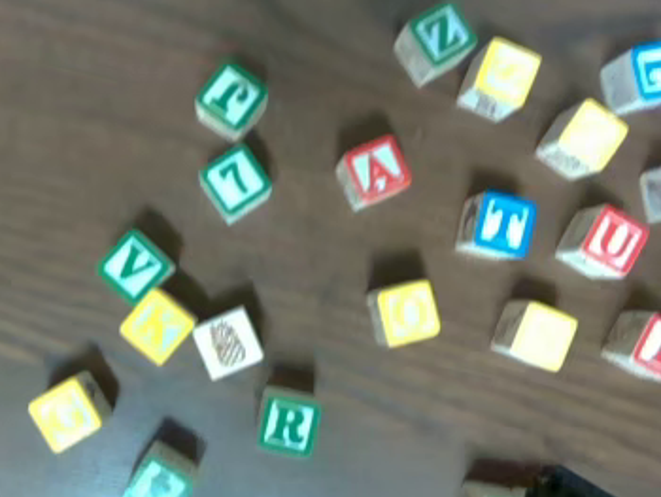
- Facing the camera, which way do I nudge the yellow cube near (x=159, y=324) so it gets nearer the red-edged cube near (x=372, y=169), my right or left?
(a) left
(b) right
- (a)
- In the camera image, which way does the gripper travel when it goes straight from the yellow cube near (x=159, y=324) over to the red-edged cube near (x=372, y=169): right or left?
(a) left
(b) right
- (b)
